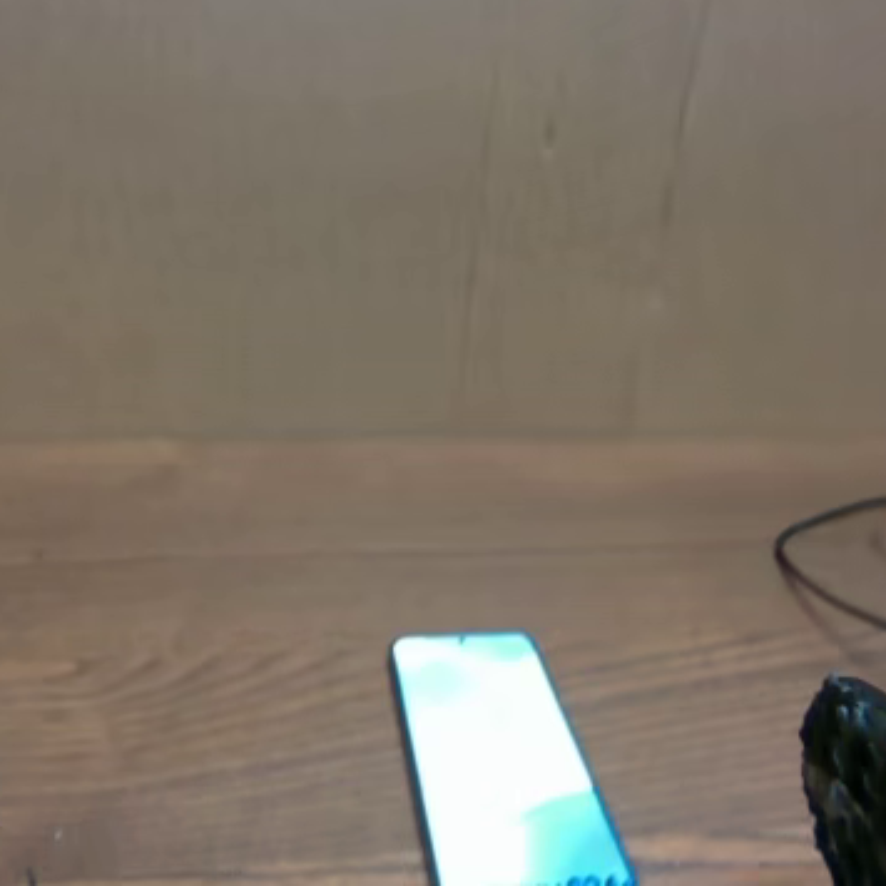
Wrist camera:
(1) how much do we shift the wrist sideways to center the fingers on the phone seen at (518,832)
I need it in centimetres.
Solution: right by 6.2 centimetres
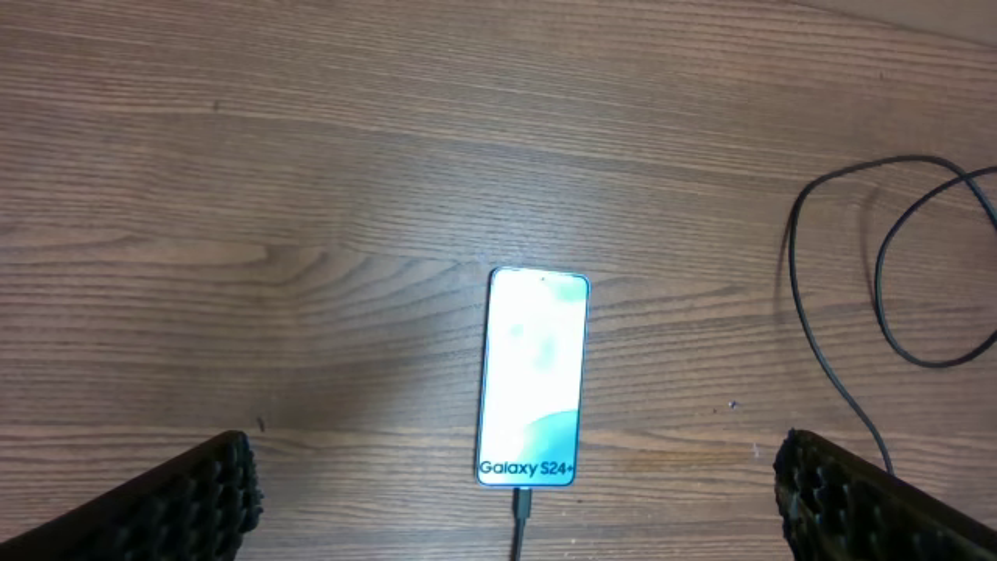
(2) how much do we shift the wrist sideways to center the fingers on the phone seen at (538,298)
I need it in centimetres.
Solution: right by 2.8 centimetres
